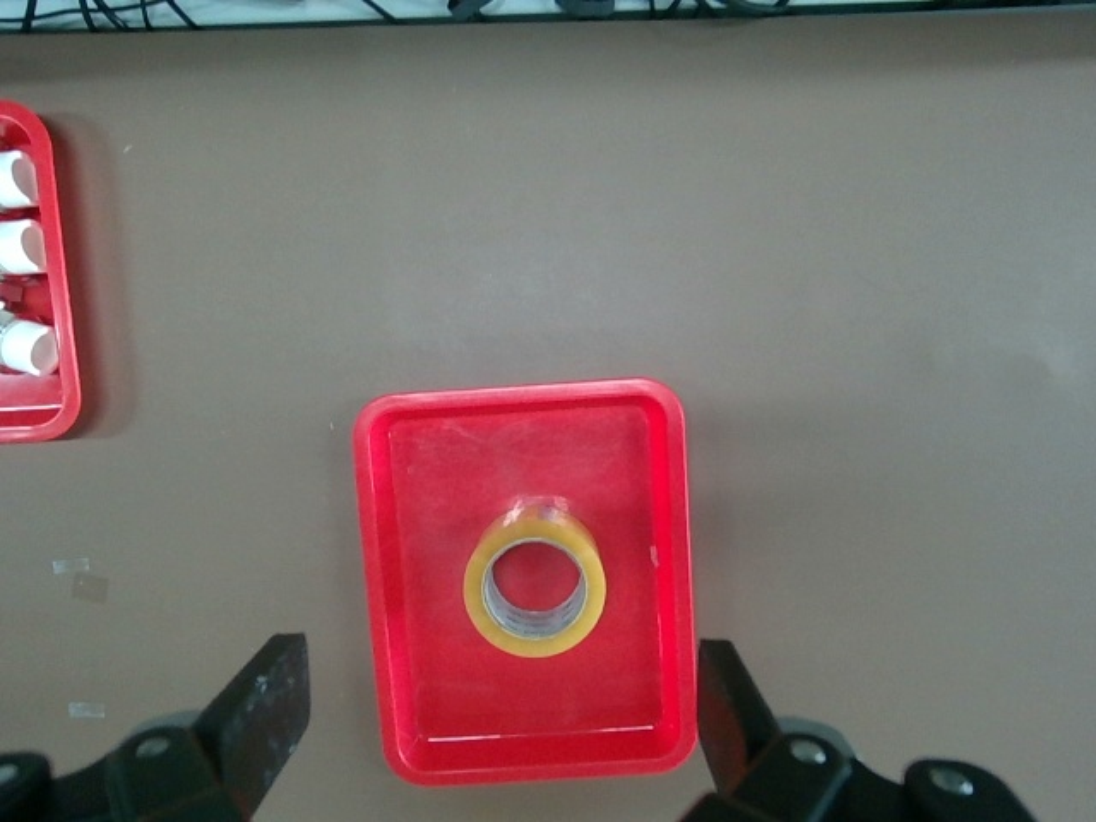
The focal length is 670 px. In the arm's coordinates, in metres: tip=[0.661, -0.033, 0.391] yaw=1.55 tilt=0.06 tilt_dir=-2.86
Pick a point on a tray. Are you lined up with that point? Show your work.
Tray: pixel (524, 396)
Going straight down, the gripper lands at: (543, 455)
Error right in the image ≈ -0.014 m
Error up in the image ≈ 0.051 m
Image right, in the arm's axes = (cos(yaw), sin(yaw)) = (cos(1.55), sin(1.55)) = (0.021, 1.000)
Image up, in the arm's axes = (-sin(yaw), cos(yaw)) = (-1.000, 0.021)
Move = error right × image right + error up × image up = -0.014 × (0.021, 1.000) + 0.051 × (-1.000, 0.021) = (-0.051, -0.013) m
Target = tip + move = (0.661, -0.033) + (-0.051, -0.013) = (0.610, -0.046) m
Distance to move = √((-0.051)² + (-0.013)²) = 0.053 m
Lined up (within 0.02 m)? 0.053 ≥ 0.02, so no
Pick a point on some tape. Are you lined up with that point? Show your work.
Tape: pixel (535, 596)
Going straight down, the gripper lands at: (543, 455)
Error right in the image ≈ -0.009 m
Error up in the image ≈ -0.123 m
Image right, in the arm's axes = (cos(yaw), sin(yaw)) = (cos(1.55), sin(1.55)) = (0.021, 1.000)
Image up, in the arm's axes = (-sin(yaw), cos(yaw)) = (-1.000, 0.021)
Move = error right × image right + error up × image up = -0.009 × (0.021, 1.000) + (-0.123) × (-1.000, 0.021) = (0.123, -0.012) m
Target = tip + move = (0.661, -0.033) + (0.123, -0.012) = (0.784, -0.045) m
Distance to move = √(0.123² + (-0.012)²) = 0.124 m
Lined up (within 0.02 m)? 0.124 ≥ 0.02, so no
